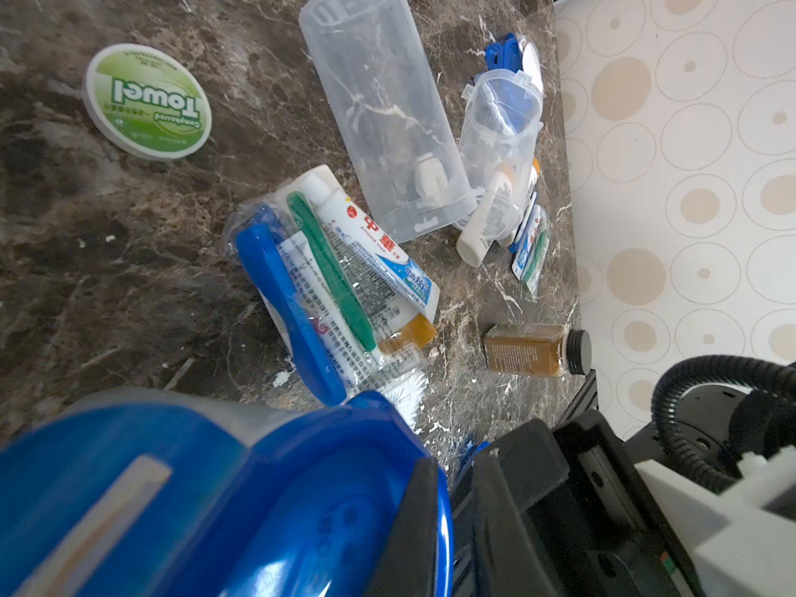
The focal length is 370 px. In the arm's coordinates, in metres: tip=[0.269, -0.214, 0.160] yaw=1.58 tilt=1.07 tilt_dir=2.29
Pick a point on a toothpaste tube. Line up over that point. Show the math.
Toothpaste tube: at (339, 213)
Spot straight below the gripper: (203, 403)
Offset right in the picture ~ 0.036 m
Offset up in the picture ~ 0.091 m
Picture right, in the arm's axes = (cos(yaw), sin(yaw)) = (cos(1.58), sin(1.58)) = (-0.009, 1.000)
Picture up, in the arm's axes = (-sin(yaw), cos(yaw)) = (-1.000, -0.009)
Move = offset right * picture right + offset up * picture up = 0.036 * (-0.009, 1.000) + 0.091 * (-1.000, -0.009) = (-0.091, 0.035) m
Goal = tip + move = (0.269, -0.214) + (-0.091, 0.035) = (0.178, -0.179) m
Length of the move = sqrt((-0.091)**2 + 0.035**2) = 0.097 m
Already lined up (within 0.02 m)? 0.097 >= 0.02, so no
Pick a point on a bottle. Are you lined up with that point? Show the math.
Bottle: at (540, 350)
Spot straight below the gripper: (203, 403)
Offset right in the picture ~ 0.278 m
Offset up in the picture ~ 0.011 m
Picture right, in the arm's axes = (cos(yaw), sin(yaw)) = (cos(1.58), sin(1.58)) = (-0.009, 1.000)
Picture up, in the arm's axes = (-sin(yaw), cos(yaw)) = (-1.000, -0.009)
Move = offset right * picture right + offset up * picture up = 0.278 * (-0.009, 1.000) + 0.011 * (-1.000, -0.009) = (-0.014, 0.278) m
Goal = tip + move = (0.269, -0.214) + (-0.014, 0.278) = (0.255, 0.064) m
Length of the move = sqrt((-0.014)**2 + 0.278**2) = 0.278 m
Lined up (within 0.02 m)? 0.278 >= 0.02, so no
